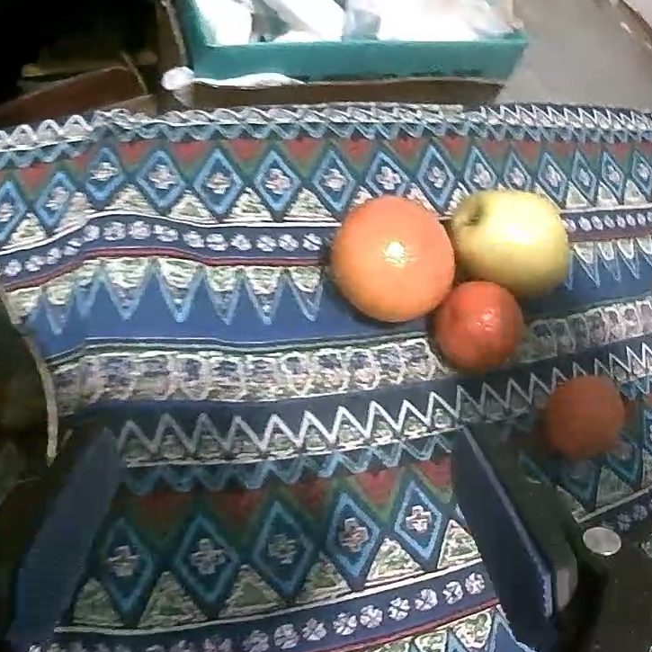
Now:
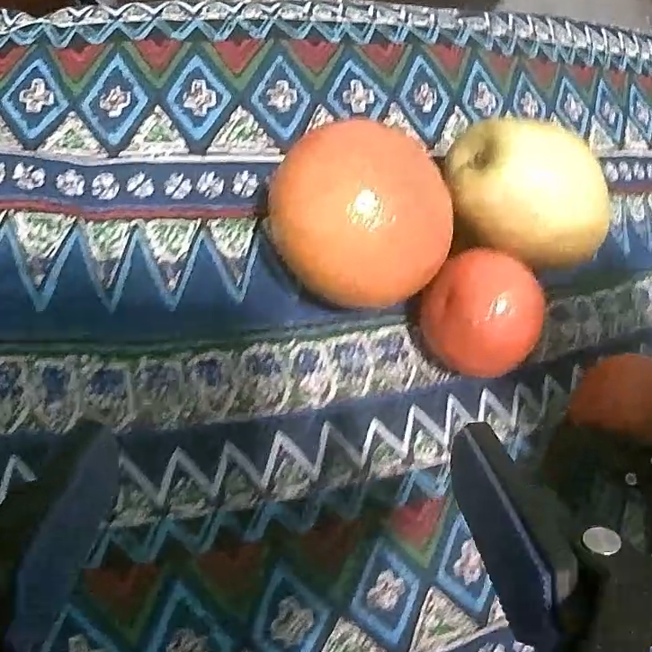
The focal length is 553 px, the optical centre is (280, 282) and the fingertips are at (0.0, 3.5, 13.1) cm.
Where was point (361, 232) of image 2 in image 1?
[392, 274]
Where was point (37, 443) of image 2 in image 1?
[182, 407]
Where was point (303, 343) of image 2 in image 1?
[356, 349]
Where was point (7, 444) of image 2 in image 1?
[161, 407]
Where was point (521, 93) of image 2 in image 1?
[510, 168]
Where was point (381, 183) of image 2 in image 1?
[405, 239]
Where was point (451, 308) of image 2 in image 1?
[455, 323]
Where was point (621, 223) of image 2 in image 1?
[593, 262]
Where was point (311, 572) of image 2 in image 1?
[366, 500]
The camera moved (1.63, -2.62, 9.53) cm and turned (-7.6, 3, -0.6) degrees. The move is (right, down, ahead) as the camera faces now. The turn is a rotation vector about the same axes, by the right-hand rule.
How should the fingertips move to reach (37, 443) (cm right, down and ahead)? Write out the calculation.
Same point in image 1: (182, 407)
Lens distortion: too large to triangulate
Estimated depth ≈ 15.4 cm
Right of the camera ≈ -7.5 cm
Down from the camera ≈ 5.0 cm
From the fingertips = (right, down, depth) − fingertips = (-7.5, 5.0, 15.4) − (0.0, 3.5, 13.1) = (-7.5, 1.5, 2.3) cm
Would the fingertips close on that exact spot? no
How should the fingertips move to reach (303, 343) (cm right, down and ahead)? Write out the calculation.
Same point in image 1: (356, 349)
Lens distortion: small
With the camera's turn undone = (356, 349) rotated by (7.6, -3, 0.6) degrees = (326, 276)
Shift in y = 276 − 343 = -67 px
Pixels from centre = 276 − 282 = -6 px
Depth = (focal length × move down − pixels from centre × move ahead) ÷ shift = (553 × (-2.62) − (-6) × 9.53) ÷ (-67) = (-1448.86 − (-57.18)) ÷ (-67) = -1391.68 ÷ (-67) = 20.8 cm
Right of the camera = (x − centre x) × depth ÷ focal length = (303 − 280) × 20.8 ÷ 553 = 0.9 cm
Down from the camera = (y − centre y) × depth ÷ focal length = (343 − 282) × 20.8 ÷ 553 = 2.3 cm
From the fingertips = (right, down, depth) − fingertips = (0.9, 2.3, 20.8) − (0.0, 3.5, 13.1) = (0.9, -1.2, 7.7) cm
Would the fingertips close on that exact spot? no
